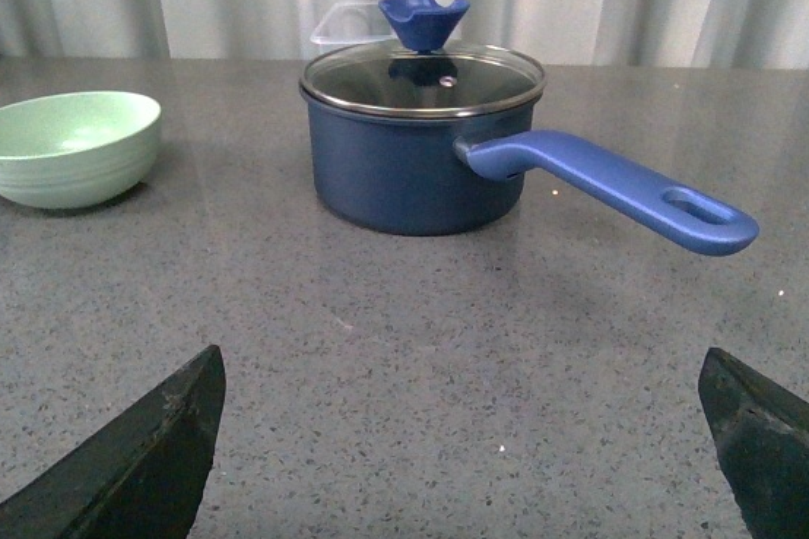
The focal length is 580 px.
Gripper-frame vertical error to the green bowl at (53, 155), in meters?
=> 0.073 m down.
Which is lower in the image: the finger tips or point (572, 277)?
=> The finger tips.
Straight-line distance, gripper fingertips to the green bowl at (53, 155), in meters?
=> 0.361 m.
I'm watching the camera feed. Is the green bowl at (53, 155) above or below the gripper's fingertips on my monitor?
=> Above.
